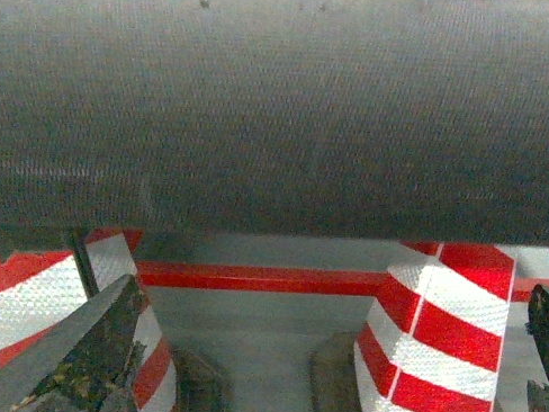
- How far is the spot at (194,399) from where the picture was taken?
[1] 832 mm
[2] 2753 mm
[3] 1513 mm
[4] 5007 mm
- 1
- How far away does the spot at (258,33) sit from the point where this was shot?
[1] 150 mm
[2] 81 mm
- 1
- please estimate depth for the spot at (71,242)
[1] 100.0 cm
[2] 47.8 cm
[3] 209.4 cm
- 2
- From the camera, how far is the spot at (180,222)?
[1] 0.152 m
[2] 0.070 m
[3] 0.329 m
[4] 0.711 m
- 1
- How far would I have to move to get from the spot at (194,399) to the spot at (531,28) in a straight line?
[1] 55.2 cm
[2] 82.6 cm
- 2
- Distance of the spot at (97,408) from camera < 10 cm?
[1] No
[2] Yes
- 2
